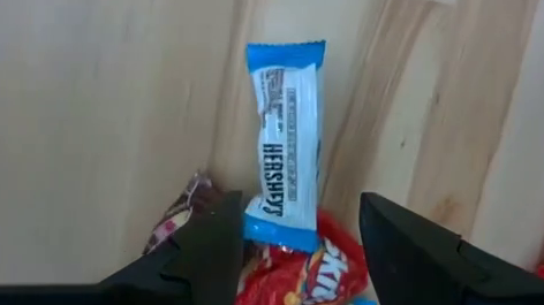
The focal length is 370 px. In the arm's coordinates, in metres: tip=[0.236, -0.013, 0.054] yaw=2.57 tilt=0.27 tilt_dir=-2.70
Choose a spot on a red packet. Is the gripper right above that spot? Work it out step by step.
Red packet: at (294, 295)
Where the gripper would land: (277, 176)
Error right in the image: about 0.006 m
Error up in the image: about -0.051 m
Image right, in the arm's axes = (cos(yaw), sin(yaw)) = (cos(2.57), sin(2.57)) = (-0.841, 0.541)
Image up, in the arm's axes = (-sin(yaw), cos(yaw)) = (-0.541, -0.841)
Move = error right * image right + error up * image up = 0.006 * (-0.841, 0.541) + (-0.051) * (-0.541, -0.841) = (0.023, 0.046) m
Target = tip + move = (0.236, -0.013) + (0.023, 0.046) = (0.259, 0.033) m
Length of the move = sqrt(0.023^2 + 0.046^2) = 0.051 m
Lined up (within 0.02 m)? 0.051 >= 0.02, so no
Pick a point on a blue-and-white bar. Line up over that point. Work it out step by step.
Blue-and-white bar: at (284, 145)
Where the gripper would land: (277, 176)
Error right in the image: about 0.003 m
Error up in the image: about 0.012 m
Image right, in the arm's axes = (cos(yaw), sin(yaw)) = (cos(2.57), sin(2.57)) = (-0.841, 0.541)
Image up, in the arm's axes = (-sin(yaw), cos(yaw)) = (-0.541, -0.841)
Move = error right * image right + error up * image up = 0.003 * (-0.841, 0.541) + 0.012 * (-0.541, -0.841) = (-0.009, -0.008) m
Target = tip + move = (0.236, -0.013) + (-0.009, -0.008) = (0.227, -0.021) m
Length of the move = sqrt((-0.009)^2 + (-0.008)^2) = 0.012 m
Lined up before the move (within 0.02 m)? 0.012 < 0.02, so yes
